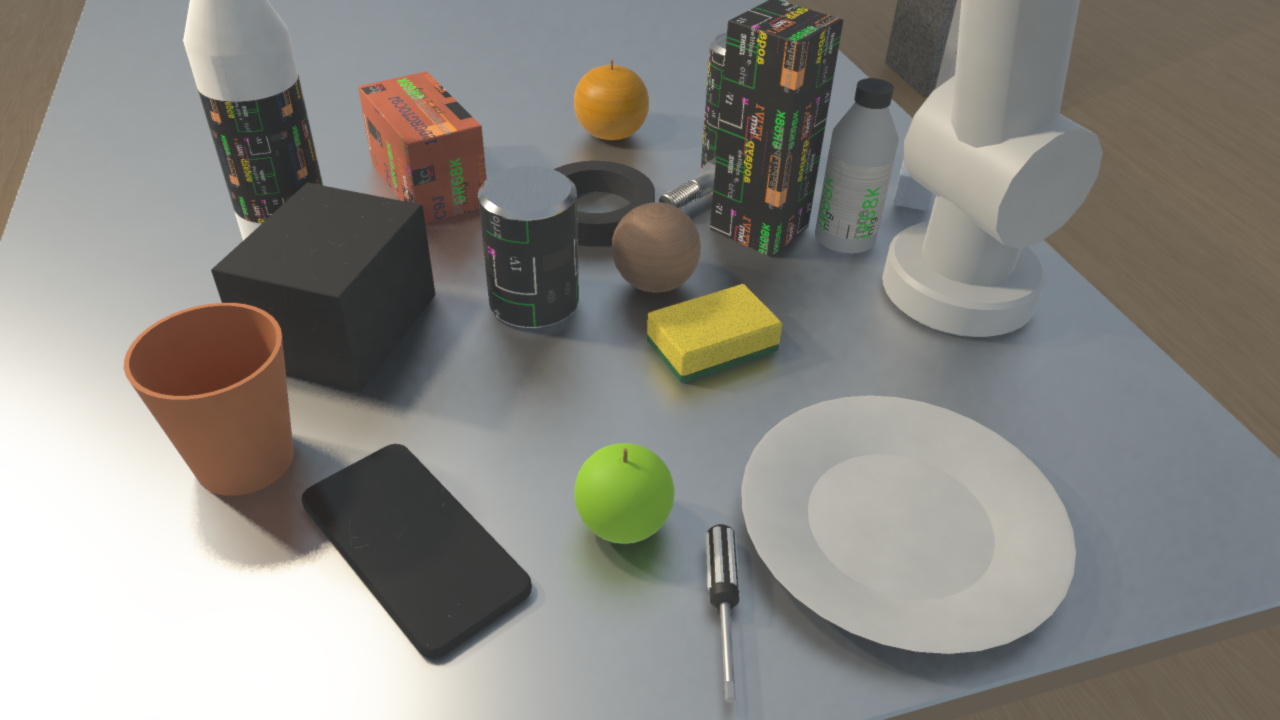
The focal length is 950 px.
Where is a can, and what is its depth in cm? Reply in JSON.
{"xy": [530, 245], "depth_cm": 70.4}
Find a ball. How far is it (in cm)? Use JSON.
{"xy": [656, 247], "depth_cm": 75.0}
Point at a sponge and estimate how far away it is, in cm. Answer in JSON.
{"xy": [713, 332], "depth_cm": 71.9}
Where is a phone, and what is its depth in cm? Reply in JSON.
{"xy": [416, 549], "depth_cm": 58.6}
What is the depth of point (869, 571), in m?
0.587
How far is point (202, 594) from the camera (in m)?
0.567
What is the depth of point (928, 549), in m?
0.601
